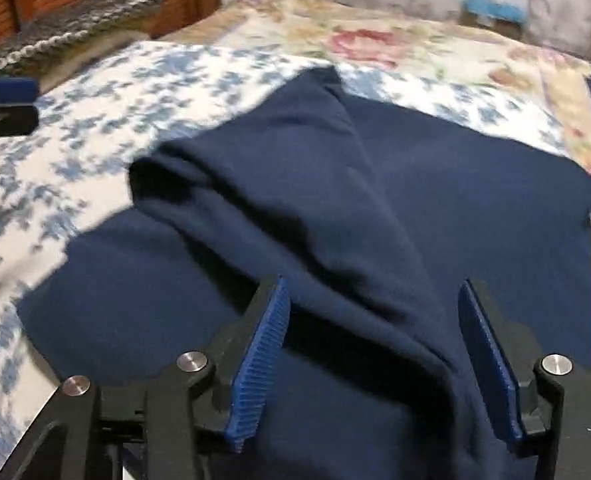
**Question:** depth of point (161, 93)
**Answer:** about 397 millimetres

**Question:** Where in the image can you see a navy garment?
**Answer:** (356, 189)

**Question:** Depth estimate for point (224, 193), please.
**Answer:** about 226 millimetres

